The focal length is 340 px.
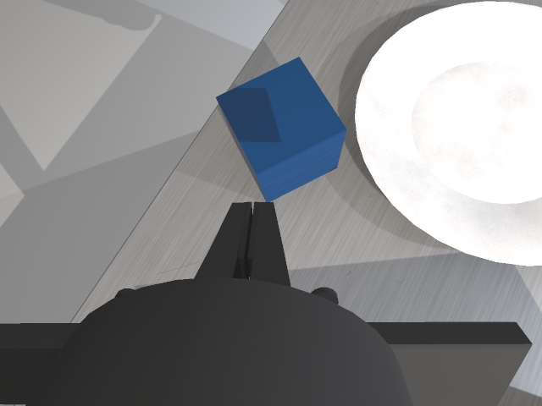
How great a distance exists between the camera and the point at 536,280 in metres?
0.219

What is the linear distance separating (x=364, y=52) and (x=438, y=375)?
10.68 inches

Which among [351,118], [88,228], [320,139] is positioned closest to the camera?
[320,139]

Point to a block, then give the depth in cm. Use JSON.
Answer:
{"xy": [284, 128], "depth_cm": 20.1}

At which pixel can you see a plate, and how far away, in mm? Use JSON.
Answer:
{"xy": [461, 127], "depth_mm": 250}

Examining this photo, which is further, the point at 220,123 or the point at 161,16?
the point at 161,16

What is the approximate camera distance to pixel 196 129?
1042 millimetres

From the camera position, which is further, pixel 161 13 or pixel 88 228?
pixel 161 13

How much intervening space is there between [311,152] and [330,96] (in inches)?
3.60

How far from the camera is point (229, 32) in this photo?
1.137m

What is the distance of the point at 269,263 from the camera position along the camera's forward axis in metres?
0.087

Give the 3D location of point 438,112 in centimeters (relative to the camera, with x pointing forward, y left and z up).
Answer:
(25.5, -12.7, 6.8)

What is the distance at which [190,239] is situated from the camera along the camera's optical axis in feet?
0.816

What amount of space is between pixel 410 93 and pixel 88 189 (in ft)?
3.306

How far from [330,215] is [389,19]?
181 mm

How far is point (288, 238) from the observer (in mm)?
242

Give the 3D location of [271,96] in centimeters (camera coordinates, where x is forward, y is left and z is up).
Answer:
(20.8, 0.0, 6.6)

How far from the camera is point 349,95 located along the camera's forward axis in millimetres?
271

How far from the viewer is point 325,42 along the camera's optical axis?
0.942 ft
